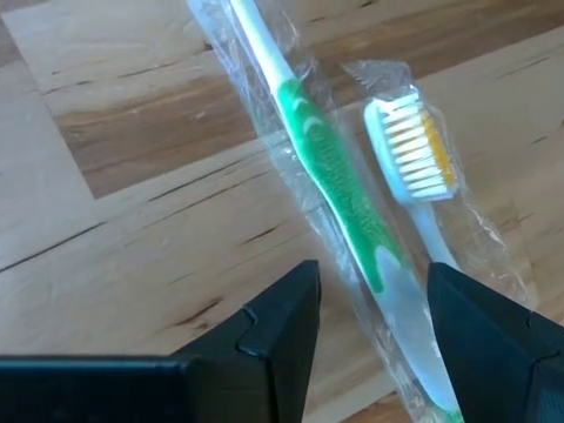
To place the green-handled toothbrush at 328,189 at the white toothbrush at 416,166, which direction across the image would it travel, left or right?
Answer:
Right
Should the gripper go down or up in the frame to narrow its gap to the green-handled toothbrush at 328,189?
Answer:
Up
